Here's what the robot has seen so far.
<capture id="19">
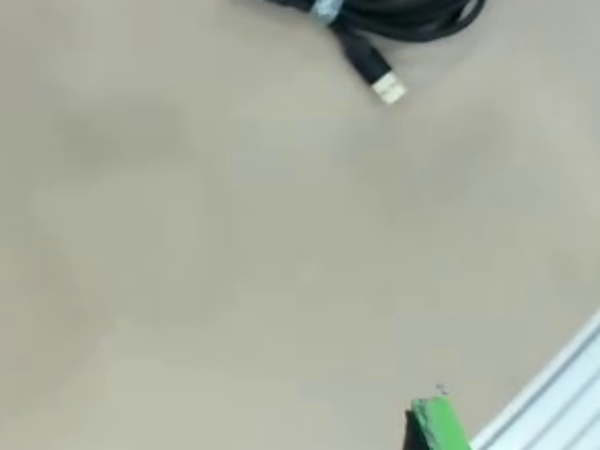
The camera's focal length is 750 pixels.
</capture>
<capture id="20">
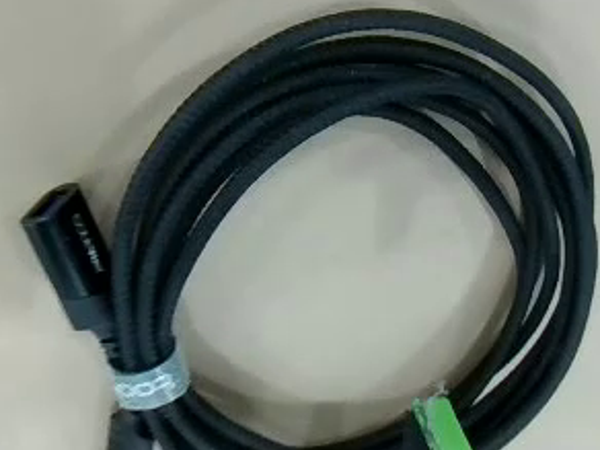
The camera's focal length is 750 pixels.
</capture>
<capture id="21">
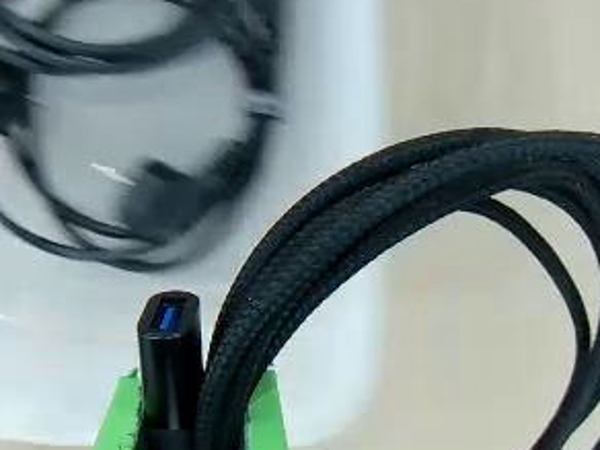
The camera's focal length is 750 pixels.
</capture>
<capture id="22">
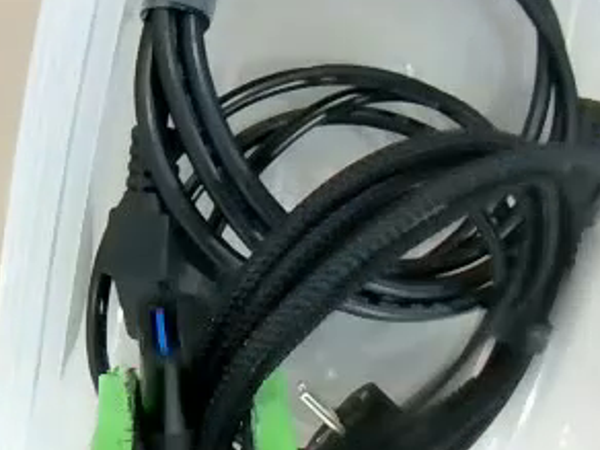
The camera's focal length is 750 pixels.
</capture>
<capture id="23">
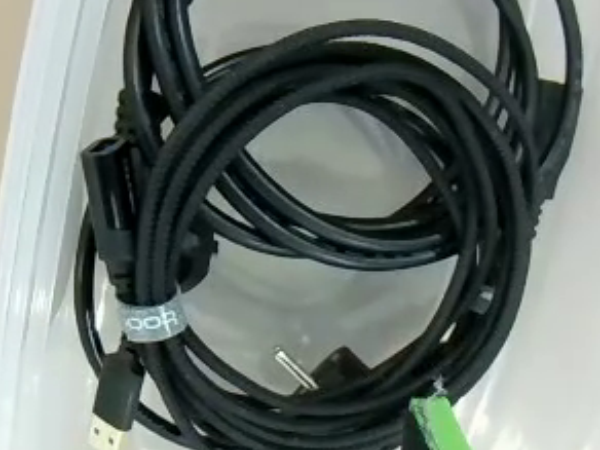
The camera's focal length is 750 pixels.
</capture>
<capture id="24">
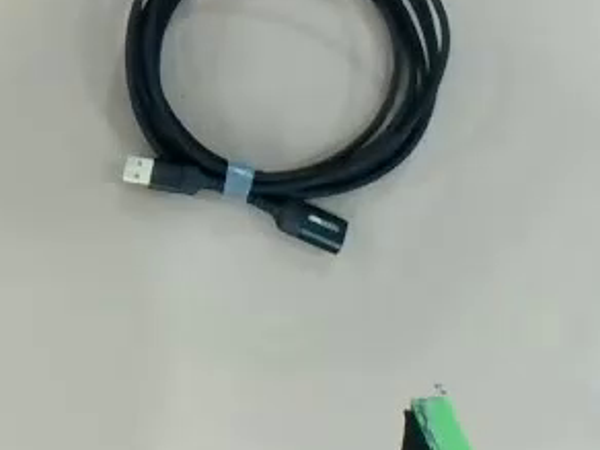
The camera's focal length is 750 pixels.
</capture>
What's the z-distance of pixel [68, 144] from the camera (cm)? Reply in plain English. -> Along the camera's viewing axis, pixel [68, 144] is 33.1cm out.
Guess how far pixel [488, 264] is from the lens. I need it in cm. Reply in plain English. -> The distance from the camera to pixel [488, 264] comes out to 36.5cm.
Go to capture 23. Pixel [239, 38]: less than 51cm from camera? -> yes
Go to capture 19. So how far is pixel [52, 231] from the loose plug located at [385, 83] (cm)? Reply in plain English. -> A string stretched from pixel [52, 231] to the loose plug located at [385, 83] would measure 16.9cm.
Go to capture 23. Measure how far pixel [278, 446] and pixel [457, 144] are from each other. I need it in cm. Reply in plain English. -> Straight-line distance, pixel [278, 446] to pixel [457, 144]: 11.4cm.
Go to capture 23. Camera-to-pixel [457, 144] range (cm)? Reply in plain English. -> The camera is separated from pixel [457, 144] by 22.7cm.
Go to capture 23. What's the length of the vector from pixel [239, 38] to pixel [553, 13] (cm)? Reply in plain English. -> Measured point to point, pixel [239, 38] and pixel [553, 13] are 12.6cm apart.
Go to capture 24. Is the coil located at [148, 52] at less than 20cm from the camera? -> no
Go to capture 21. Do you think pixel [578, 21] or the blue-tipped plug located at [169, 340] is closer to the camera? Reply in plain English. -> Looking at pixel [578, 21] and the blue-tipped plug located at [169, 340], the camera sits closer to the blue-tipped plug located at [169, 340].
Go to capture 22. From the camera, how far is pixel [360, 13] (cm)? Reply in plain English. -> Pixel [360, 13] is at a depth of 24.5cm.
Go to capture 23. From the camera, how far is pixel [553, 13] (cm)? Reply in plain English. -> The z-distance from the camera to pixel [553, 13] is 27.8cm.
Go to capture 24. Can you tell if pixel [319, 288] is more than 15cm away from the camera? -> yes
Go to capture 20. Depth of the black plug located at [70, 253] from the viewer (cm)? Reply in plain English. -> The z-distance from the camera to the black plug located at [70, 253] is 15.5cm.
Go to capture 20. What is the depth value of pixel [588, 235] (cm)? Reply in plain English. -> The range from the camera to pixel [588, 235] is 18.7cm.
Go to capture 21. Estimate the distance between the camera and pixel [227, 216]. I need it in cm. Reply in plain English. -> From the lens, pixel [227, 216] is about 36.9cm away.
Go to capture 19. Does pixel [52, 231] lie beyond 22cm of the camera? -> yes
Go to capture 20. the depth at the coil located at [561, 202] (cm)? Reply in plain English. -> The z-distance from the camera to the coil located at [561, 202] is 18.6cm.
